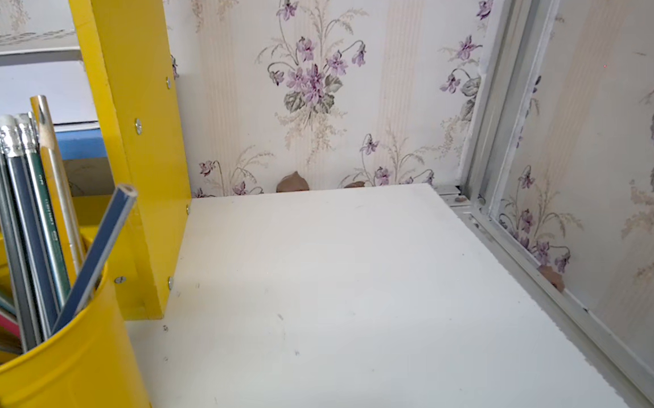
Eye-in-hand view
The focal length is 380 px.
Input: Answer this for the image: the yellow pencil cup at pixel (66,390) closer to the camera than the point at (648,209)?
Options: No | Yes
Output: Yes
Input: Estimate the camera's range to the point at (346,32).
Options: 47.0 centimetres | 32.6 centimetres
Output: 47.0 centimetres
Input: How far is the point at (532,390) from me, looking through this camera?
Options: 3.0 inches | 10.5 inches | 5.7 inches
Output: 10.5 inches
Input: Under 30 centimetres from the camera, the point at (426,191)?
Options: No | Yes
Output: No
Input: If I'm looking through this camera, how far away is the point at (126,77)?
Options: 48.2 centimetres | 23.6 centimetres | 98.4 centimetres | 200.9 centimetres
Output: 23.6 centimetres
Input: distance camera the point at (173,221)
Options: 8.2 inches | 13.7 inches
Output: 13.7 inches
